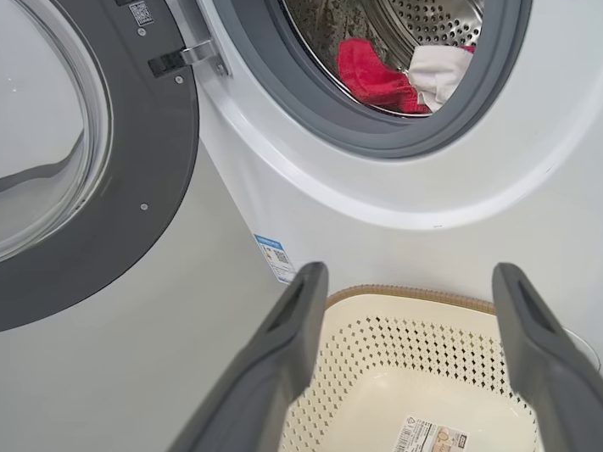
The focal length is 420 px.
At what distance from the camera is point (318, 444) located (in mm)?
506

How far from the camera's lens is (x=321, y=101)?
46.9cm

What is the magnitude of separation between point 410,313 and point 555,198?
0.815 ft

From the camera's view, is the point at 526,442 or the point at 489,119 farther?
the point at 526,442

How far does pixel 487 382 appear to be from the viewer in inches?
18.55

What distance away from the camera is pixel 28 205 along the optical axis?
0.470 meters

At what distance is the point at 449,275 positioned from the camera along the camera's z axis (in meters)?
0.442

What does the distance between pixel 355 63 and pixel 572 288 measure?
329 millimetres

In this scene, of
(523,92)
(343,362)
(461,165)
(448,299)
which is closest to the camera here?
(523,92)

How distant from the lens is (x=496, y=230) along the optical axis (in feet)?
1.161

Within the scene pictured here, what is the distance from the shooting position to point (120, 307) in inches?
35.30

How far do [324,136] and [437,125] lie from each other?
144mm

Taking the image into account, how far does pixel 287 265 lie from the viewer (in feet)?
2.315

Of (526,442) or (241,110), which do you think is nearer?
(526,442)

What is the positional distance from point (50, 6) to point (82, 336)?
0.641m

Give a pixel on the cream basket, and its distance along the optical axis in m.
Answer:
[414,411], 0.498 m

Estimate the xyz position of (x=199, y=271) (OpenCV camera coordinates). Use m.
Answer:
(-0.196, 0.091, 0.895)

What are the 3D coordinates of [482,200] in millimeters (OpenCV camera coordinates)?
(166, -22, 361)
